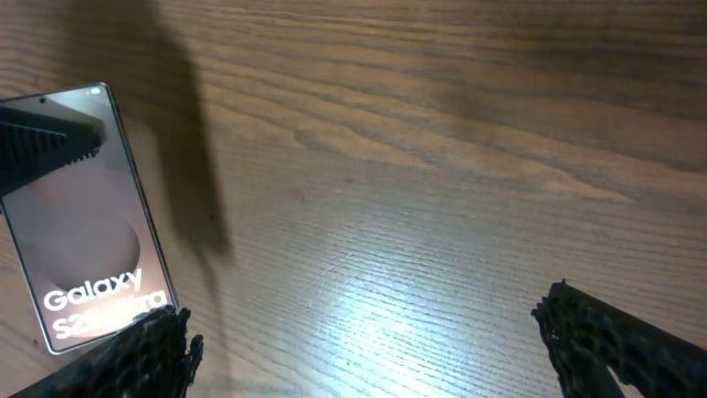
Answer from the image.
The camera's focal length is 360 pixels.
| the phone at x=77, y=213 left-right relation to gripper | Left. |
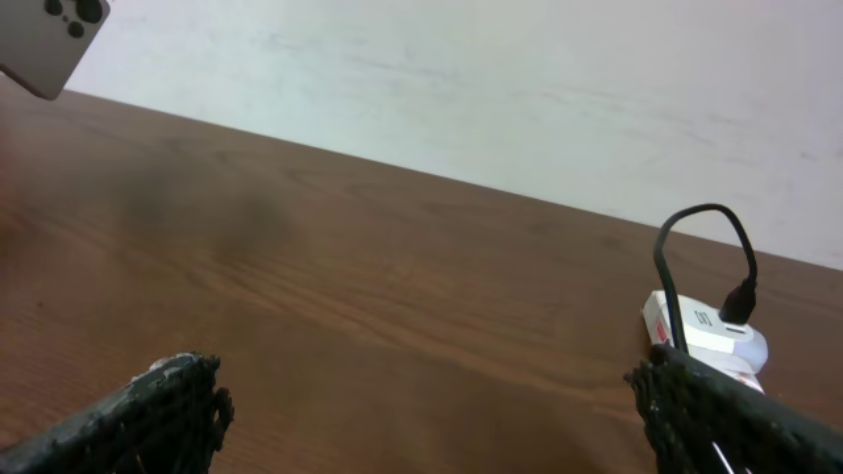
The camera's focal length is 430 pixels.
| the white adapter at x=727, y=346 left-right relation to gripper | Right. |
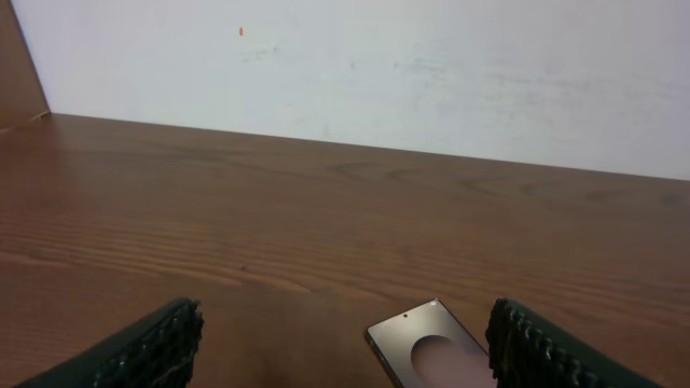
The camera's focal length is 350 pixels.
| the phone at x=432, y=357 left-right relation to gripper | Right. |
